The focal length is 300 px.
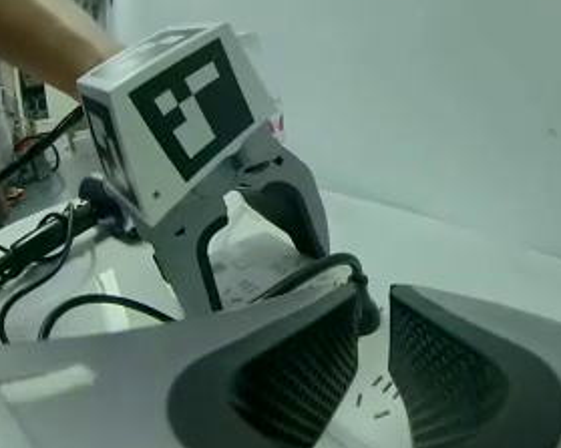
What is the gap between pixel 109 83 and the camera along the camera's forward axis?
12.1 centimetres

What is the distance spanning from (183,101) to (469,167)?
0.901ft

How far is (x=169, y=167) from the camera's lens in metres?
0.14

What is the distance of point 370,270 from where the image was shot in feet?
0.93

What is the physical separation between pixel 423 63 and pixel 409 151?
4.22 inches

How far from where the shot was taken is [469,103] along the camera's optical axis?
0.788ft

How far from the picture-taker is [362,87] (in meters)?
0.35

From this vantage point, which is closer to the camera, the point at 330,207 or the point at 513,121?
the point at 513,121

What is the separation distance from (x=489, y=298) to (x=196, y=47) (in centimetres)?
26.4

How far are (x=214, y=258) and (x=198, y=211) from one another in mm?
103

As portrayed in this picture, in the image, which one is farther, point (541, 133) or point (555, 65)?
point (541, 133)

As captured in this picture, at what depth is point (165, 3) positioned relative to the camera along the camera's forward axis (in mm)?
967

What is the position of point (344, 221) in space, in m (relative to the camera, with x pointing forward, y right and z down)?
(0.373, 0.077, -0.001)

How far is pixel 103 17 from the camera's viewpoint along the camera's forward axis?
3076 millimetres

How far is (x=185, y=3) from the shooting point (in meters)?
0.79

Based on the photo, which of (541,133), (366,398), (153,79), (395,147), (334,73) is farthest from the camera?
(334,73)

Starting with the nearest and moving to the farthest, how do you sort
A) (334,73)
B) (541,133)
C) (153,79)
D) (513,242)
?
(153,79) → (541,133) → (513,242) → (334,73)

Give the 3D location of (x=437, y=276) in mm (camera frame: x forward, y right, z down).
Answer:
(250, 134, 52)

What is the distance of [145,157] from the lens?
134 millimetres

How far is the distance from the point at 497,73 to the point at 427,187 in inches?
6.18

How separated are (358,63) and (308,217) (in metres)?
0.23

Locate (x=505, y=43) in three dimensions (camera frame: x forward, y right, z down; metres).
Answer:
(0.184, 0.193, -0.154)
